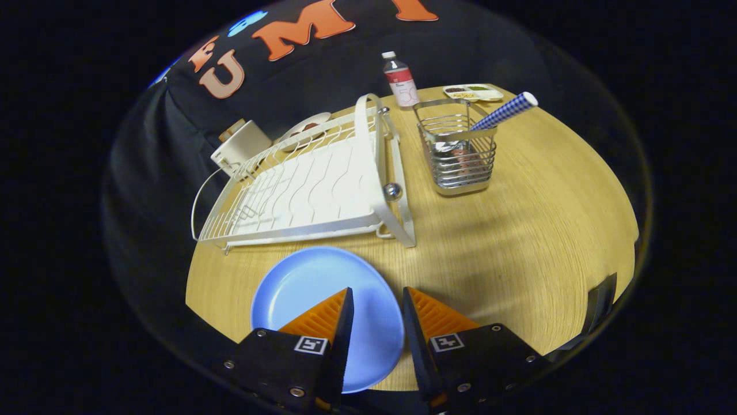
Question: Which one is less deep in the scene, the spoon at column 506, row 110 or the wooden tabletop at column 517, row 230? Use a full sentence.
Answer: Depth-wise, of the spoon at column 506, row 110 and the wooden tabletop at column 517, row 230, the nearer is the spoon.

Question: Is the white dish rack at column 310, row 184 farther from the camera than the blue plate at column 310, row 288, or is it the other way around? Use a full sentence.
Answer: When the white dish rack at column 310, row 184 and the blue plate at column 310, row 288 are compared by camera distance, the farther is the white dish rack.

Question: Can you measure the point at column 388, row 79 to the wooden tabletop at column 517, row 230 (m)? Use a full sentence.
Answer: Between the point at column 388, row 79 and the wooden tabletop at column 517, row 230, the distance is 0.41 meters.

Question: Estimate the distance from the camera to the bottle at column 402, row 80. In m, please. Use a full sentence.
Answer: The camera sees the bottle at column 402, row 80 at a depth of 0.30 meters.

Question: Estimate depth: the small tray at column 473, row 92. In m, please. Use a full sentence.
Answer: From where the picture was taken, the small tray at column 473, row 92 is about 0.33 meters away.

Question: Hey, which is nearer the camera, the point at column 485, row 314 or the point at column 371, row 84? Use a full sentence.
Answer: Depth-wise, of the point at column 485, row 314 and the point at column 371, row 84, the nearer is the point at column 485, row 314.

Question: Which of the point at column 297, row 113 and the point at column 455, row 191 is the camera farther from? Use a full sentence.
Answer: Comparing the point at column 297, row 113 with the point at column 455, row 191, the object at greater depth is the point at column 297, row 113.

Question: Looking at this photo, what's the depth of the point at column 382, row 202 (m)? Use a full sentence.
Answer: Along the camera's viewing axis, the point at column 382, row 202 is 0.12 meters out.

